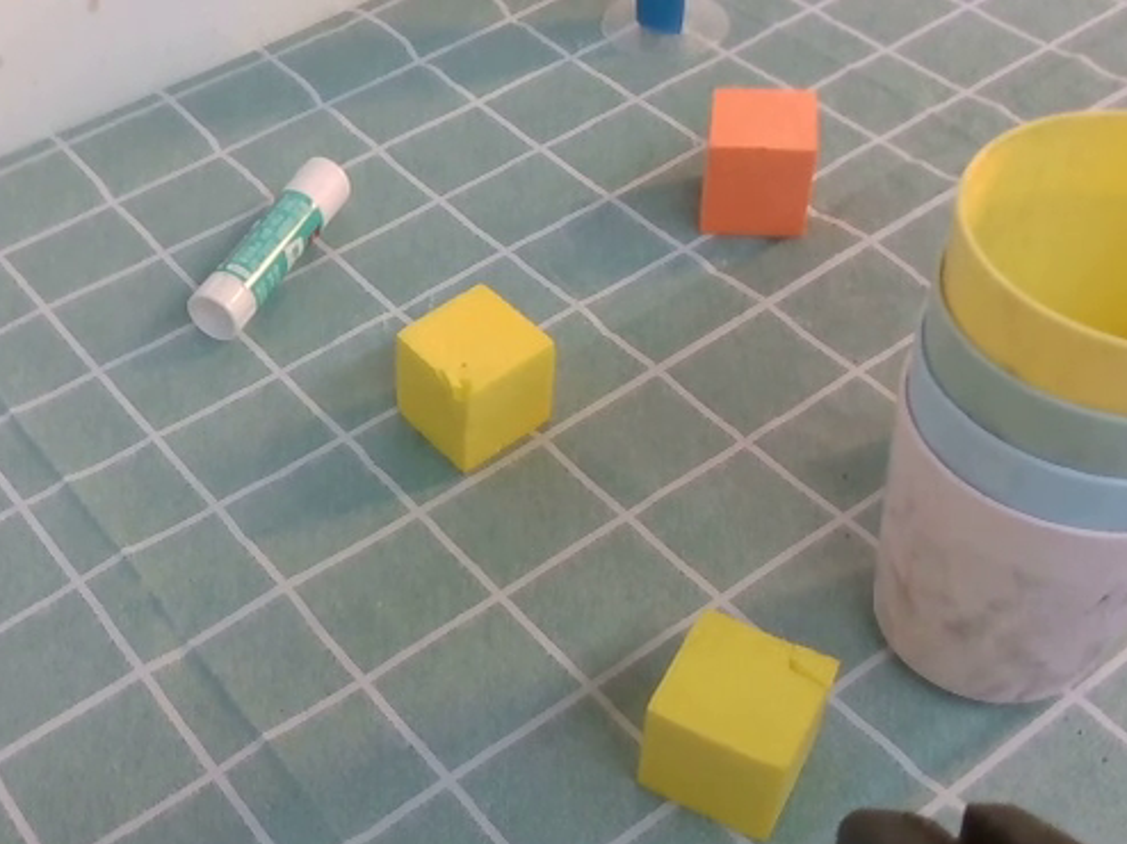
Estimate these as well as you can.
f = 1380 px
Can you tell whether the orange cube at column 763, row 128 is broader than 7.4 centimetres? Write 1 for yes and 0 for no.
0
